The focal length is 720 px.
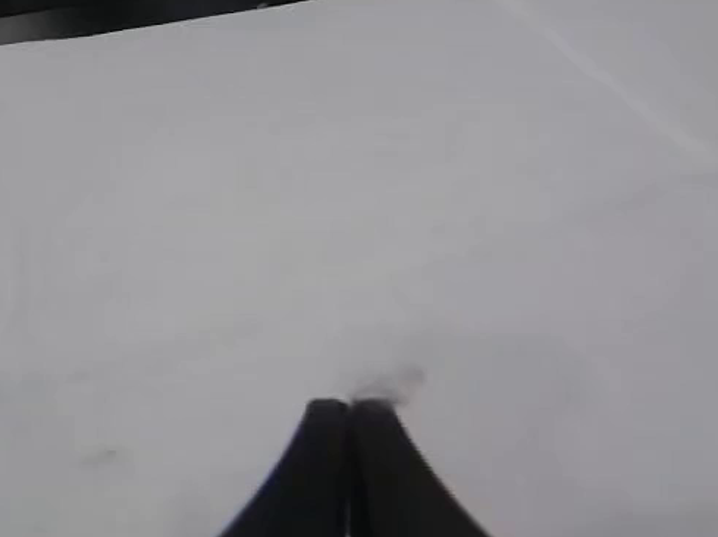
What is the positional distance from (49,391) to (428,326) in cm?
14.8

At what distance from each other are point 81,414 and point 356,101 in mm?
244

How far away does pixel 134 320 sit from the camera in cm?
29.9

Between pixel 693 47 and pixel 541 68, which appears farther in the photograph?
pixel 541 68

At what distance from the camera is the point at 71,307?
0.305 metres

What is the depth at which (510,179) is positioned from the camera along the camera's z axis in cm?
37.1

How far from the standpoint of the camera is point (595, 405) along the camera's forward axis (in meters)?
0.268

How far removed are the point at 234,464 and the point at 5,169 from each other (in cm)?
22.6

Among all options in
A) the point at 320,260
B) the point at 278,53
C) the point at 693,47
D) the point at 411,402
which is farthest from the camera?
the point at 278,53

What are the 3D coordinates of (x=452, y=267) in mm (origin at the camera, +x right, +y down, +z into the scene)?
(42, 0, 322)

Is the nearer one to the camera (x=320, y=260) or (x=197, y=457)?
(x=197, y=457)

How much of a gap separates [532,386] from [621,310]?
59 millimetres

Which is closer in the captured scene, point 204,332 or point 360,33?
point 204,332

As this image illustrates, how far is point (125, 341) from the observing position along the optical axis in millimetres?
291

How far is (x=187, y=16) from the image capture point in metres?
0.514

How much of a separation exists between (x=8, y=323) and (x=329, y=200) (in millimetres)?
154

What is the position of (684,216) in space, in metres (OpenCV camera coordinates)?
(0.156, -0.025, 0.348)

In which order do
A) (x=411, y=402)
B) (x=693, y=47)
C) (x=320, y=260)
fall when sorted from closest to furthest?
(x=411, y=402), (x=320, y=260), (x=693, y=47)

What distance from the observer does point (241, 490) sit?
0.243m

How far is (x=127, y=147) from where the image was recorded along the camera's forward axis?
0.393 m

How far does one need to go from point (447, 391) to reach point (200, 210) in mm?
155

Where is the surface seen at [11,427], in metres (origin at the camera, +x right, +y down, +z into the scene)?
(-0.125, 0.057, 0.261)

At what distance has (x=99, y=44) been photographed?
0.480 meters
